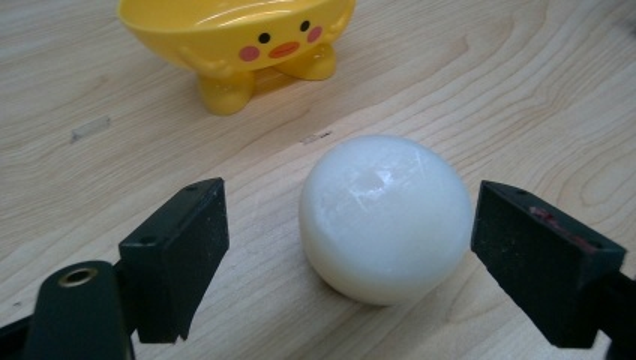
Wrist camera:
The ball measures 6.2 cm across.
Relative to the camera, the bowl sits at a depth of 14.3 cm.
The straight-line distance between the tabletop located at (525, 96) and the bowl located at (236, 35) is 17.6 cm.
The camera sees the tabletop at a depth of 20.1 cm.
